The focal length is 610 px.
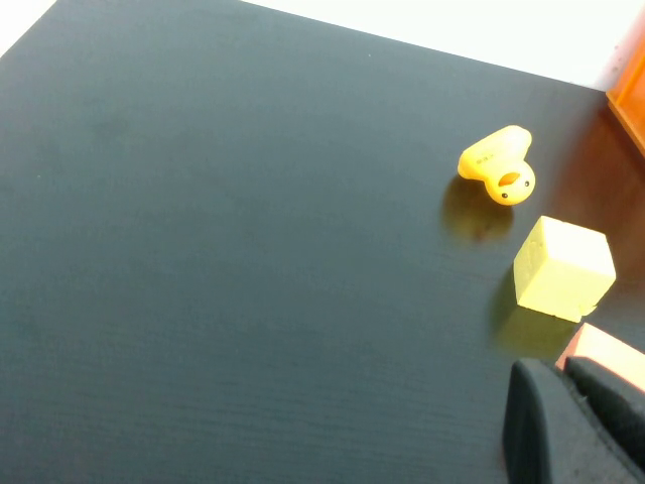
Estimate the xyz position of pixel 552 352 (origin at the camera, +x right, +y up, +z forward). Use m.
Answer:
(0.117, -0.051, 0.308)

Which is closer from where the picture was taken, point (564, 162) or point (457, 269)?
point (457, 269)

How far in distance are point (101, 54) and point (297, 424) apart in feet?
1.026

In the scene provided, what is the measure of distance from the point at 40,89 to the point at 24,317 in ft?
0.616

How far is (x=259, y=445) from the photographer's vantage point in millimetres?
232

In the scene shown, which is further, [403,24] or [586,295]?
[403,24]

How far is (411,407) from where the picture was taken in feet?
0.857

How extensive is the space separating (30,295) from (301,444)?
131 mm

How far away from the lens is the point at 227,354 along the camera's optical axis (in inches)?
10.24

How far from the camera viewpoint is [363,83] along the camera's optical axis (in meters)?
0.492

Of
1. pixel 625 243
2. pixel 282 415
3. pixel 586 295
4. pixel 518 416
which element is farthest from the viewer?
pixel 625 243

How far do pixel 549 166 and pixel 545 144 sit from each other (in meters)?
0.035

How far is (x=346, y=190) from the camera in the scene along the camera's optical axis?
373mm

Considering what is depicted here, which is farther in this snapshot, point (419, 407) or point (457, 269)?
point (457, 269)

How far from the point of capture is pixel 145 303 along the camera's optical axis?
271 millimetres

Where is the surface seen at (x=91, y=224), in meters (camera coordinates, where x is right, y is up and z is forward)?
(-0.112, 0.013, 0.301)

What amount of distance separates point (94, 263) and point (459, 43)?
42.5 centimetres

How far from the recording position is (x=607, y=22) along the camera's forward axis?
55.9cm

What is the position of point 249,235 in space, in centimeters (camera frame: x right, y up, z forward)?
(-3.7, 0.8, 32.1)

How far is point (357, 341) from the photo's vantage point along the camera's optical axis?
0.283 meters

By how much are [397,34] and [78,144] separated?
0.338 meters

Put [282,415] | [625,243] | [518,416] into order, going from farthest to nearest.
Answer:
[625,243]
[282,415]
[518,416]

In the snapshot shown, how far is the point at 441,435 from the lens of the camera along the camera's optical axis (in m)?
0.255
